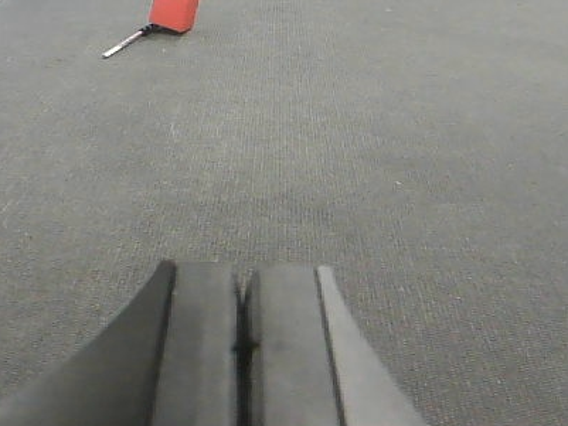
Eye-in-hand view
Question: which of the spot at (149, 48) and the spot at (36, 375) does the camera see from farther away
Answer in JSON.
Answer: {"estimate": "spot at (149, 48)"}

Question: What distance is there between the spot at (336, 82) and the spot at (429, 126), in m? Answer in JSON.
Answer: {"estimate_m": 0.098}

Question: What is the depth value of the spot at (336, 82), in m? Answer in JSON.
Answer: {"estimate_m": 0.569}

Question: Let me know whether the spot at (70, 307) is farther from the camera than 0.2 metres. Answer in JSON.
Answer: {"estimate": true}

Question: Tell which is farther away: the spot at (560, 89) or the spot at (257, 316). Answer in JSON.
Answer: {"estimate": "spot at (560, 89)"}

